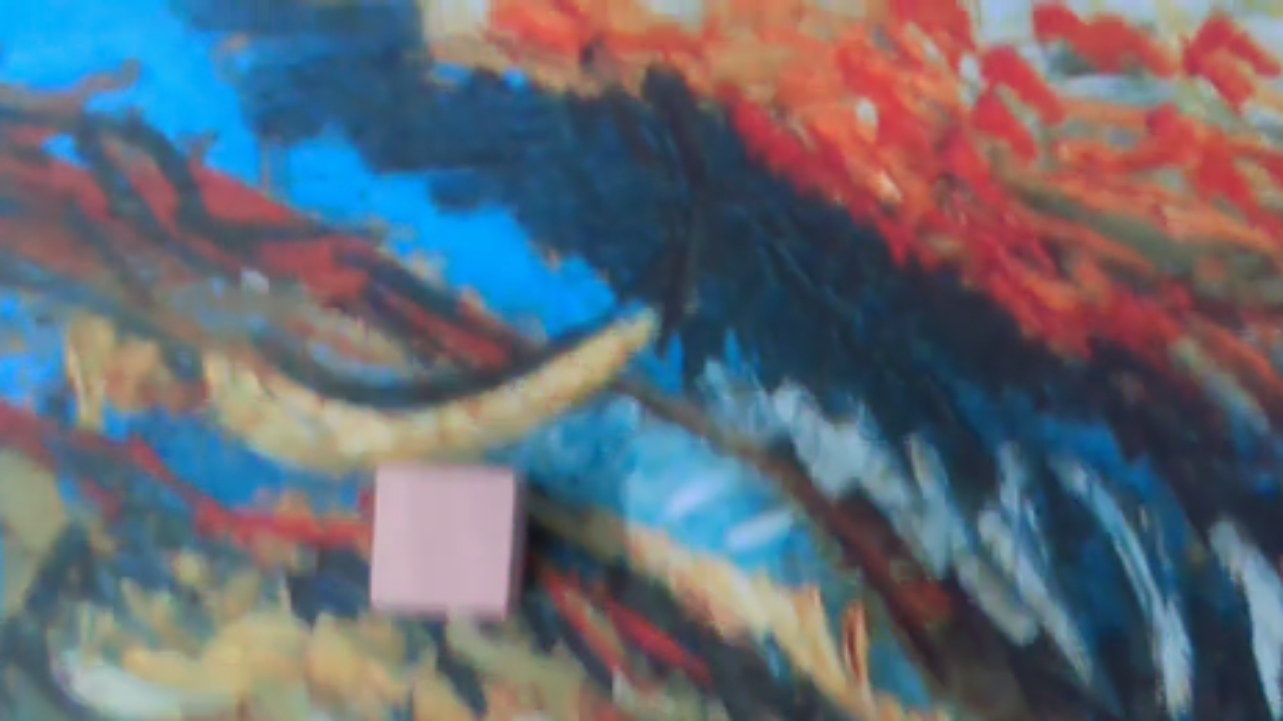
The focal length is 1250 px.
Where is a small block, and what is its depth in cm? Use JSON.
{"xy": [447, 517], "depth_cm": 26.7}
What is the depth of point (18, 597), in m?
0.29
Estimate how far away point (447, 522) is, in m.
0.27
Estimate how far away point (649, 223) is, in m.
0.29
